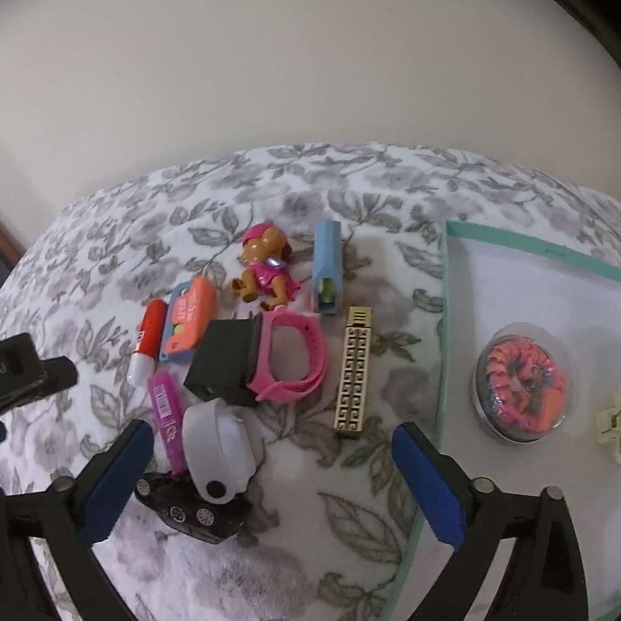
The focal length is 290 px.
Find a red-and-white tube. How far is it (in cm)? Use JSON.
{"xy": [148, 342], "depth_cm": 21.5}
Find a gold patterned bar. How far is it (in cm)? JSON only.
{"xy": [354, 373], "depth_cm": 15.8}
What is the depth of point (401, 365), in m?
0.17
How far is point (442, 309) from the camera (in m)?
0.18
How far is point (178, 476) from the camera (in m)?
0.16
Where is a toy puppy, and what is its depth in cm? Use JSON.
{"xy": [265, 273], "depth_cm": 21.1}
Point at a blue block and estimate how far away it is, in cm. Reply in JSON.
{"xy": [327, 268], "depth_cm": 17.6}
